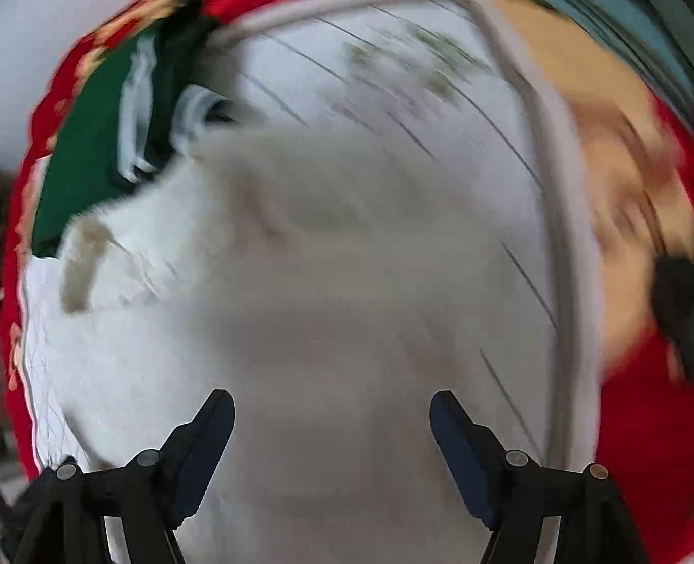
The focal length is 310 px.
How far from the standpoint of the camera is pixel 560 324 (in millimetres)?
115

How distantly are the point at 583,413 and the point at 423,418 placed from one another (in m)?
0.08

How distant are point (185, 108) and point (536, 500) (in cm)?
26.4

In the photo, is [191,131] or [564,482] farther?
[191,131]

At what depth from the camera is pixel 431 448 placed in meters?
0.12

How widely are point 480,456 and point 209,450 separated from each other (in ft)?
0.27

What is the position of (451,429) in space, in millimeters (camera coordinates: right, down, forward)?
(34, 46, 85)

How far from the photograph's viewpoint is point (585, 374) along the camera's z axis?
0.11 metres

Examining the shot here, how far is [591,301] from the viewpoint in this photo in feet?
0.36

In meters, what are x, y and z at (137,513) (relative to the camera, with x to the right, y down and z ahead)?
(-0.048, 0.052, 0.042)

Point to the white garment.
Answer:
(314, 292)

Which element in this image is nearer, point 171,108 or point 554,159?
point 554,159

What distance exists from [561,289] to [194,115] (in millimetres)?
236

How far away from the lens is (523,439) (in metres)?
0.11

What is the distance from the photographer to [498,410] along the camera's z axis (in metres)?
0.11

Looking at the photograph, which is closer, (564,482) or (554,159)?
(564,482)

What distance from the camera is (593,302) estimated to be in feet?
0.36

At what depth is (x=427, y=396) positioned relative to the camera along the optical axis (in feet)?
0.40
